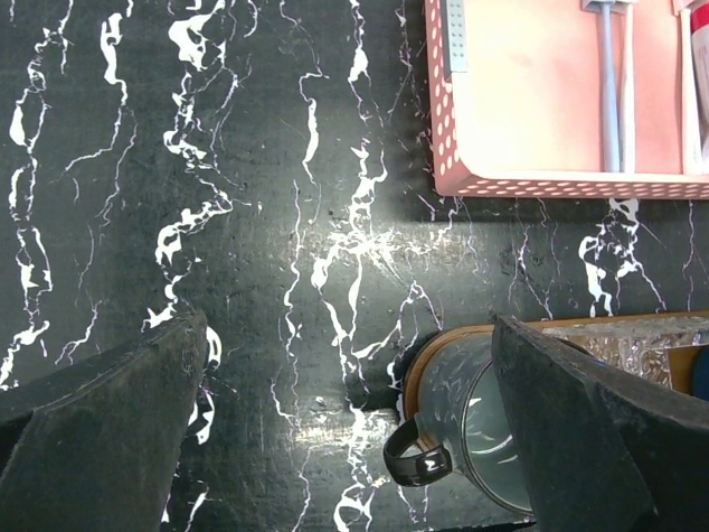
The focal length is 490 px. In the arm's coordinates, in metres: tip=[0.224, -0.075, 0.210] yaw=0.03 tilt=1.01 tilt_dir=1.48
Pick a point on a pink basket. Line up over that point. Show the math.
Pink basket: pixel (516, 106)
Where the gripper would land: (300, 327)
Gap right in the picture ~ 0.168 m
Gap up in the picture ~ 0.174 m
Picture right, in the arm's axes = (cos(yaw), sin(yaw)) = (cos(0.03), sin(0.03)) = (1.000, 0.030)
Picture up, in the arm's axes = (-sin(yaw), cos(yaw)) = (-0.030, 1.000)
Move = gap right * picture right + gap up * picture up = 0.168 * (1.000, 0.030) + 0.174 * (-0.030, 1.000) = (0.163, 0.179) m
Target = tip + move = (0.224, -0.075) + (0.163, 0.179) = (0.387, 0.104) m
Distance to move = sqrt(0.163**2 + 0.179**2) = 0.242 m
Lined up before moving (within 0.02 m)? 0.242 >= 0.02, so no
